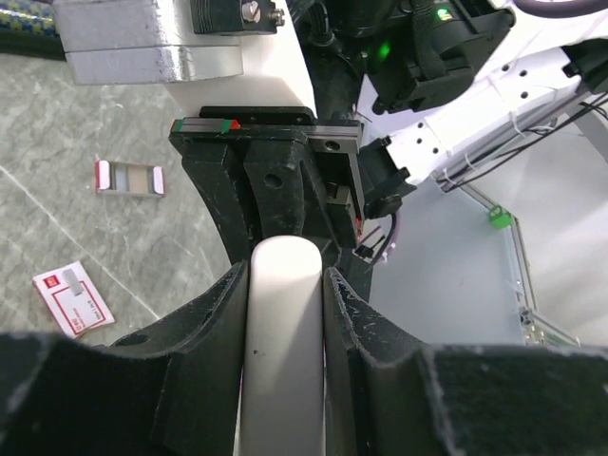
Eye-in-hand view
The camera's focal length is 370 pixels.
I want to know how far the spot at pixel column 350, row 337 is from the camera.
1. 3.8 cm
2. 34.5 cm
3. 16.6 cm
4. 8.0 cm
4. 8.0 cm

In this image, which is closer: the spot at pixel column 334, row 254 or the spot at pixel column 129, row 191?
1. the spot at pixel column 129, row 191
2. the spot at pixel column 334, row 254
2. the spot at pixel column 334, row 254

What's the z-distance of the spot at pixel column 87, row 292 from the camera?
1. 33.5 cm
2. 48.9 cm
1. 33.5 cm

